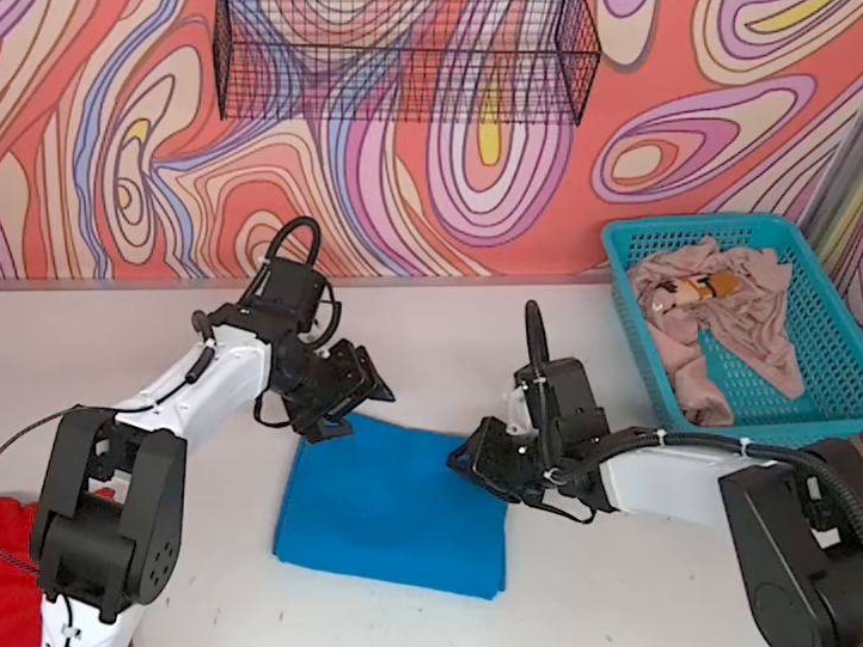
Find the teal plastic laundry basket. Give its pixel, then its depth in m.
(745, 334), 1.175 m
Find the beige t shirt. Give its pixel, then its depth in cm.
(740, 297), 117.8 cm
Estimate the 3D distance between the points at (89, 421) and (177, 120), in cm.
57.8
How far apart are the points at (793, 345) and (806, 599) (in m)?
0.694
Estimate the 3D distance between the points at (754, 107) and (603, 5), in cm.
24.5
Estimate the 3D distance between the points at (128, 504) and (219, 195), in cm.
66.0
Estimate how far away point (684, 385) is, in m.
1.004
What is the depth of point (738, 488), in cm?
56.0
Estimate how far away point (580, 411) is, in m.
0.829
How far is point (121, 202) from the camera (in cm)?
118.3
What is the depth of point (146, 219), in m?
1.201
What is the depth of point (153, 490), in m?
0.602
